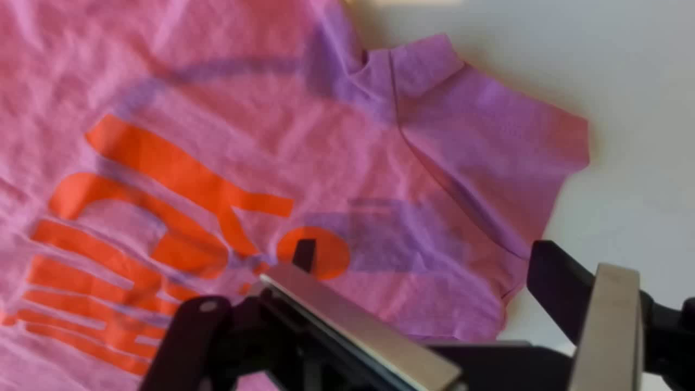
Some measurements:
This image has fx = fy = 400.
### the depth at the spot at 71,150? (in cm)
From the lens, the spot at 71,150 is about 20.3 centimetres away.

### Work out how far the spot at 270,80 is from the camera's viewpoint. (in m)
The z-distance from the camera to the spot at 270,80 is 0.190 metres.

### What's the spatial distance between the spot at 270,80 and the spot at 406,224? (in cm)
The distance separating the spot at 270,80 and the spot at 406,224 is roughly 9.9 centimetres.

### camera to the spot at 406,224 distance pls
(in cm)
The z-distance from the camera to the spot at 406,224 is 20.9 centimetres.

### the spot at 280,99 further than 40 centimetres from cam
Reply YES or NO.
NO

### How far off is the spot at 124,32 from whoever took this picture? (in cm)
In camera coordinates, the spot at 124,32 has a depth of 18.2 centimetres.

